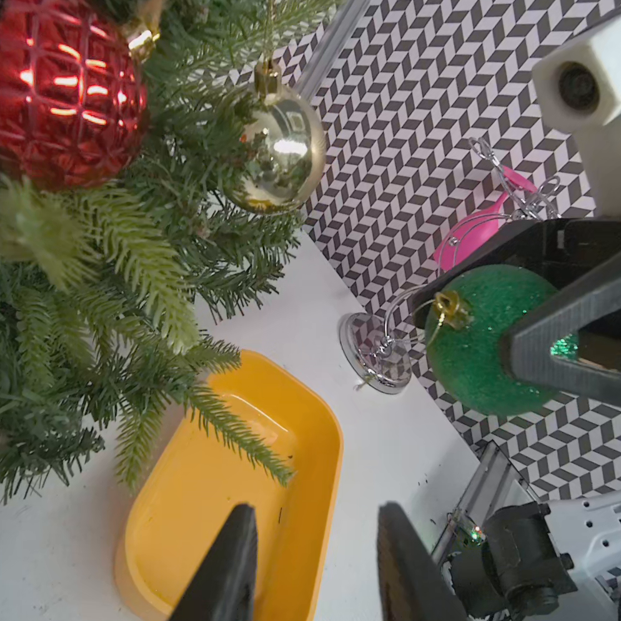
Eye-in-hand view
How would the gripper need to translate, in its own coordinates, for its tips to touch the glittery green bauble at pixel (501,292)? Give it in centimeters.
8.2 centimeters right, 0.9 centimeters up, 7.4 centimeters forward.

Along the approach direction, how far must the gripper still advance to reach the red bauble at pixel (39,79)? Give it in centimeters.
5.6 centimeters.

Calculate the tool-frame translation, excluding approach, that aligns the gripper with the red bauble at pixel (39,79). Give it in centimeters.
6.3 centimeters left, 8.0 centimeters up.

